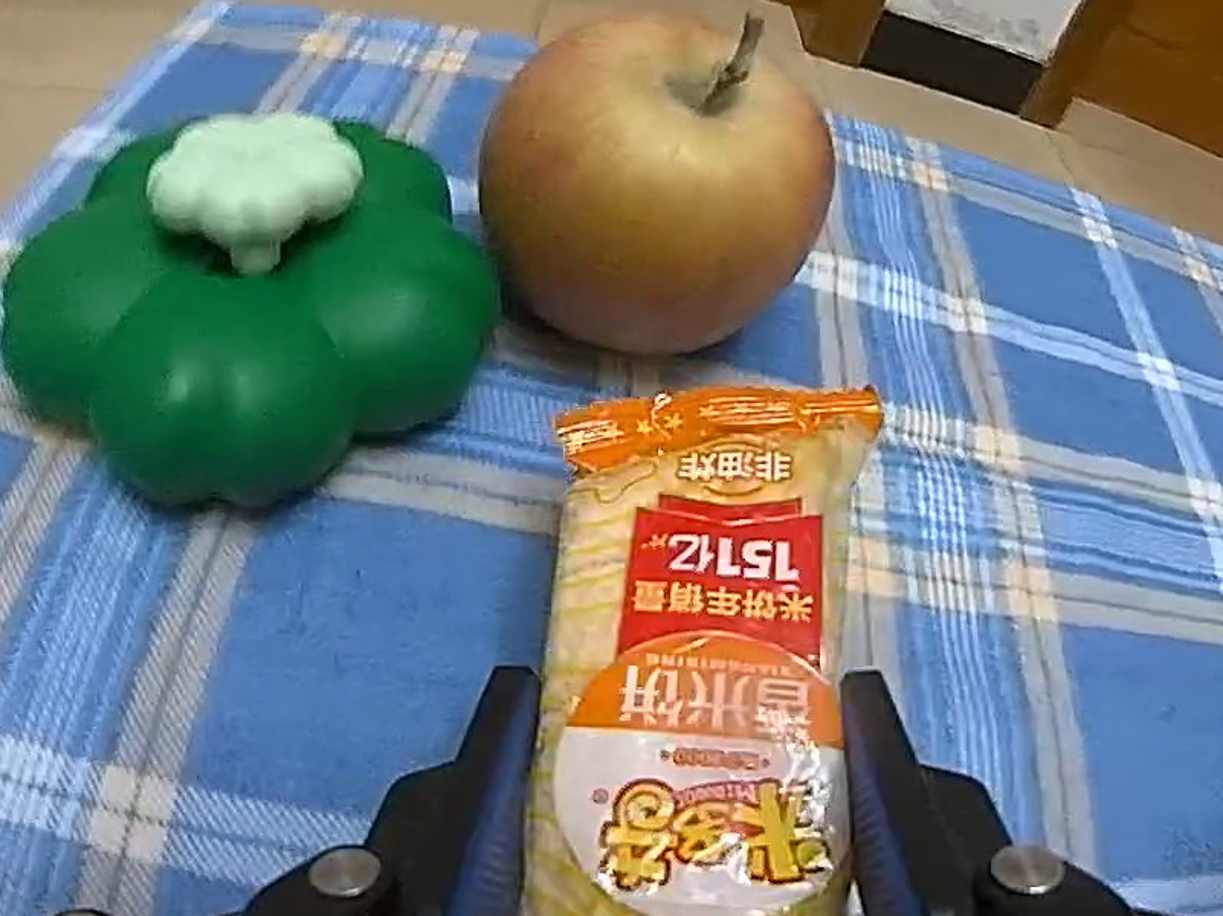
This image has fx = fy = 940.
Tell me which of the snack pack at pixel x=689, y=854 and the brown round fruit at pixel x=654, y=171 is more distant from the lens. The brown round fruit
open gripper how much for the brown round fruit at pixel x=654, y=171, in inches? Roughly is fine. 3 inches
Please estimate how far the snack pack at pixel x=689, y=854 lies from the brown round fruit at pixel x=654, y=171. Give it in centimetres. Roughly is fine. 11 centimetres
